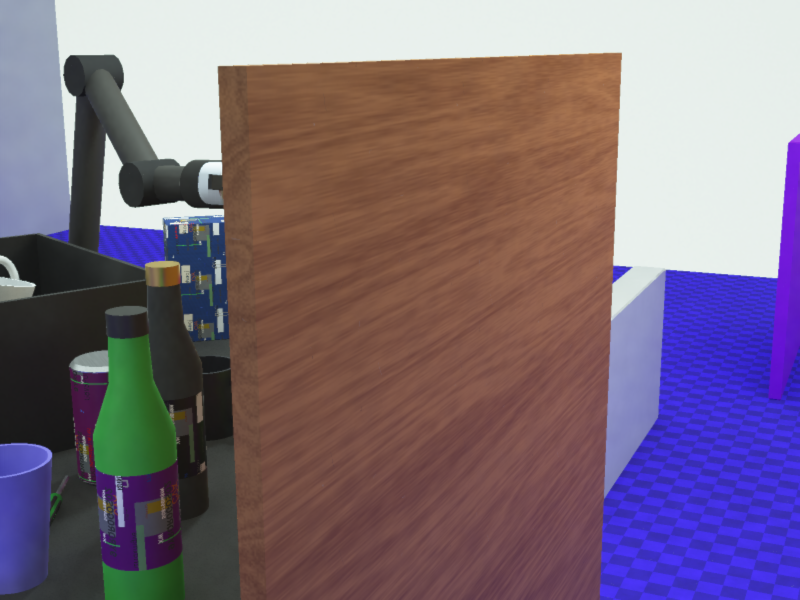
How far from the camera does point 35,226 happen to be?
6413 millimetres

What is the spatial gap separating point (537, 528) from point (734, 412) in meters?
2.21

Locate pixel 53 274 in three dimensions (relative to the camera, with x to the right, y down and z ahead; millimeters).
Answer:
(-464, -34, 1440)

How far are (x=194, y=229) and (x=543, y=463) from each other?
602 mm

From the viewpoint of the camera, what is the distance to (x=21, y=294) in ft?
3.72

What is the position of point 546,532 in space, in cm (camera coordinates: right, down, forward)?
(17.9, 28.4, 131.4)

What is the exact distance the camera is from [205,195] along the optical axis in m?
1.23

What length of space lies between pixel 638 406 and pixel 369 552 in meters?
2.23

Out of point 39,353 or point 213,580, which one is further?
point 39,353

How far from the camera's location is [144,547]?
2.600ft

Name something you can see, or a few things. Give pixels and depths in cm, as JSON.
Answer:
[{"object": "bottle", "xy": [137, 471], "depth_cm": 77.8}]

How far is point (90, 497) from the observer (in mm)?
1024

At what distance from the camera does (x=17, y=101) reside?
6.19 m

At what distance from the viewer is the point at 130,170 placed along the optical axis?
1.30 m

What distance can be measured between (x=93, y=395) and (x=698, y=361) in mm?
3129

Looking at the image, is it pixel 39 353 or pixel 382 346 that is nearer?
pixel 382 346

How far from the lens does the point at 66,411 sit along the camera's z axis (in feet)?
3.73

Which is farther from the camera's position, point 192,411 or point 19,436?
point 19,436
